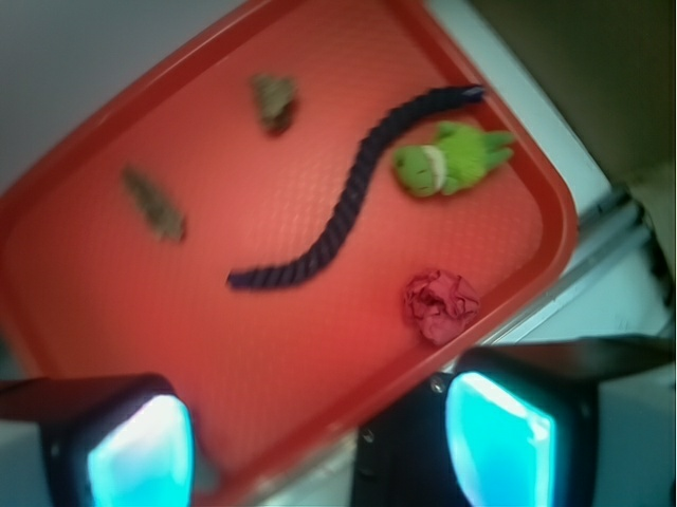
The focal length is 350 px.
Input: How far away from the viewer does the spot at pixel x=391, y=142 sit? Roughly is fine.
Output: Approximately 0.25 m.
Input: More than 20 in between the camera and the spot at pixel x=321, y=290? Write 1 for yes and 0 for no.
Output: 0
